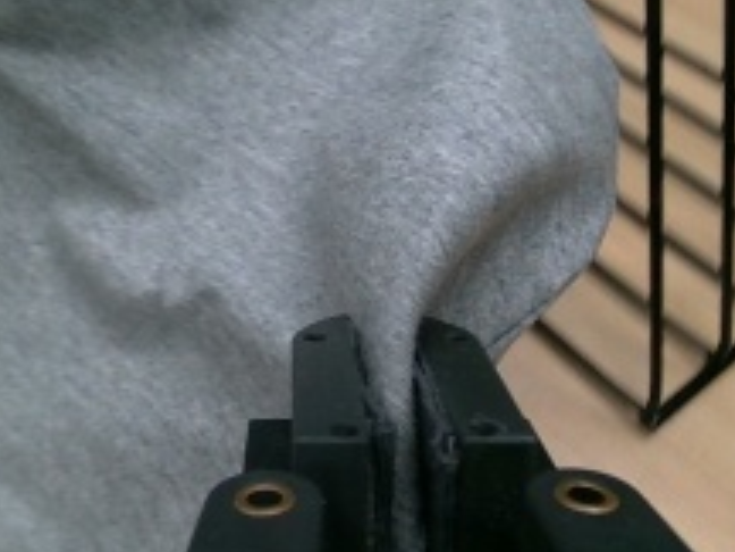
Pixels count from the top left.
(1) camera to the point at [25, 100] distance pls
A rough figure will do.
Solution: Approx. 18 cm
(2) Note to self: check how much farther the point at [117, 195] is from the camera than the point at [474, 454]. A rough figure will do.
Solution: Approx. 11 cm
(3) Measured from the camera, is the point at [22, 485] farther than the point at [655, 529]? Answer yes or no.
Solution: Yes
(4) How far is the point at [151, 42] from where the picture was taken? A rough figure will do.
Solution: Approx. 18 cm
(5) Estimate depth: the point at [345, 458]. A rough figure will do.
Solution: Approx. 7 cm
